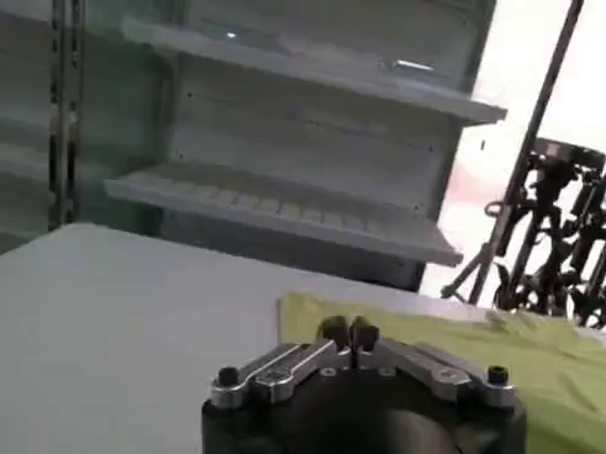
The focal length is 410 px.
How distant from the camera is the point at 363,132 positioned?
1.269 meters

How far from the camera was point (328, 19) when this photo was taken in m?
1.223

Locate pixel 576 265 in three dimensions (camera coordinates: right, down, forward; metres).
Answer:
(0.795, 0.113, 1.129)

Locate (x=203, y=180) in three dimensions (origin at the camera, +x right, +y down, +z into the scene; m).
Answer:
(-0.278, -0.130, 1.165)

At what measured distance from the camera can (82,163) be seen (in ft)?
3.000

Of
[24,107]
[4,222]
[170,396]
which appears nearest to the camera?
[170,396]

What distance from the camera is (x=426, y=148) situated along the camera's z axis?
1.274 metres

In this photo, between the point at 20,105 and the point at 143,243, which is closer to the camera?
the point at 143,243

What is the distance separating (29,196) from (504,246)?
1.493 m

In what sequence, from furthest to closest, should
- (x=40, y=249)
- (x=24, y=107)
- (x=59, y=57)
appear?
(x=24, y=107) → (x=59, y=57) → (x=40, y=249)

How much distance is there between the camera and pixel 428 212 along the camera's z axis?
1.325 metres

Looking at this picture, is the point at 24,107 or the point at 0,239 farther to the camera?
the point at 0,239

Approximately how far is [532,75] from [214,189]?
3.598ft

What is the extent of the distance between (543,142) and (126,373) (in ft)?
3.959

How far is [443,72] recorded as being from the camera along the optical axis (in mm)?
1251

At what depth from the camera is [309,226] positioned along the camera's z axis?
1007mm

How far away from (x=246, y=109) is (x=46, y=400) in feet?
3.599

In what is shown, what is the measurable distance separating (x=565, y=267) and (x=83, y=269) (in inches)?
48.20

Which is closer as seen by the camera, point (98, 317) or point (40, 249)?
point (98, 317)

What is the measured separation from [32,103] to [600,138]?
73.13 inches

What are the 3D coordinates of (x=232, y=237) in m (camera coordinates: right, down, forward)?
(-0.225, 0.034, 1.339)

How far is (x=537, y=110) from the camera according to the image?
808mm

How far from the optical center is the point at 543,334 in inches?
20.63
